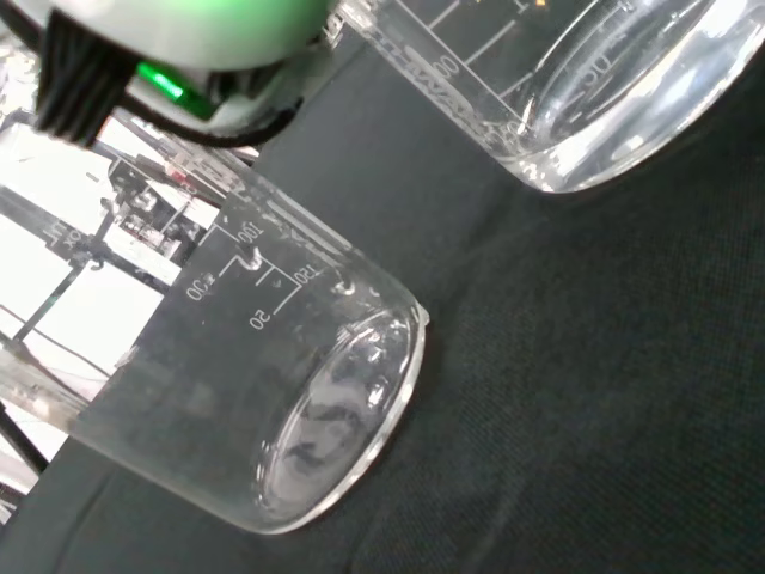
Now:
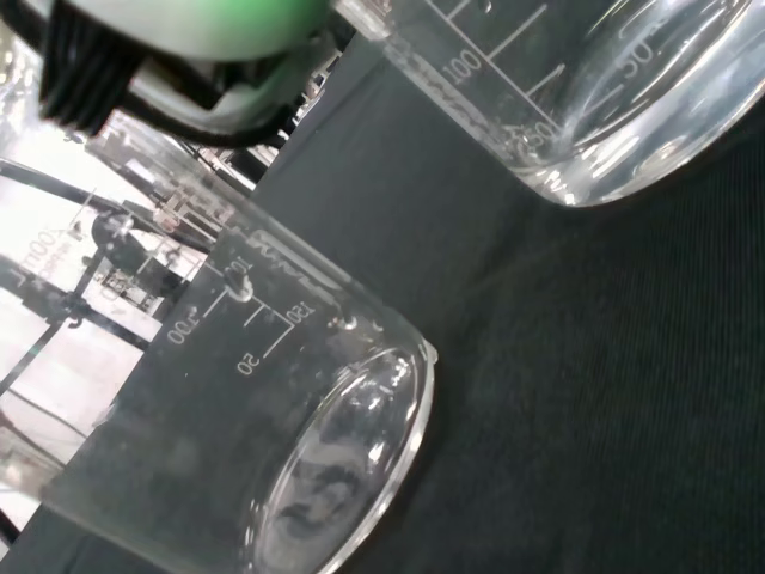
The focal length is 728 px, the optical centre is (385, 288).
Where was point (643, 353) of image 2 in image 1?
[581, 333]
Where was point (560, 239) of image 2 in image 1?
[535, 220]
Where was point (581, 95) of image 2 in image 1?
[547, 100]
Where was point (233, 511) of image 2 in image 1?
[246, 449]
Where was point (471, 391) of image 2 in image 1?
[448, 354]
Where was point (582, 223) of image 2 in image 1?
[554, 206]
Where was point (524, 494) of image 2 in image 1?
[477, 446]
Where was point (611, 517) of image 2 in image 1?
[537, 469]
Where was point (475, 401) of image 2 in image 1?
[450, 363]
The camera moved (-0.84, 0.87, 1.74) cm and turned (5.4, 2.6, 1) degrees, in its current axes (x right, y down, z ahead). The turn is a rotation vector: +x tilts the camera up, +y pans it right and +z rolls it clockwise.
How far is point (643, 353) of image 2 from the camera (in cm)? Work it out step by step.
In image 1: (581, 333)
Lens distortion: small
Without the rotation = (581, 333) rotated by (-5.4, -2.6, -1) degrees = (549, 398)
Parallax in x = 549 - 643 = -94 px
Pixels from centre = 549 - 385 = 164 px
Depth = (focal length × move right - pixels from centre × move ahead) / parallax = (728 × (-0.84) - 164 × 1.74) / (-94) = (-611.52 - 285.36) / (-94) = -896.88 / (-94) = 9.5 cm
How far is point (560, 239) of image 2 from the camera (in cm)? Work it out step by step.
In image 1: (535, 220)
Lens distortion: small
Without the rotation = (535, 220) rotated by (-5.4, -2.6, -1) degrees = (500, 287)
Parallax in x = 500 - 560 = -60 px
Pixels from centre = 500 - 385 = 115 px
Depth = (focal length × move right - pixels from centre × move ahead) / parallax = (728 × (-0.84) - 115 × 1.74) / (-60) = (-611.52 - 200.1) / (-60) = -811.62 / (-60) = 13.5 cm
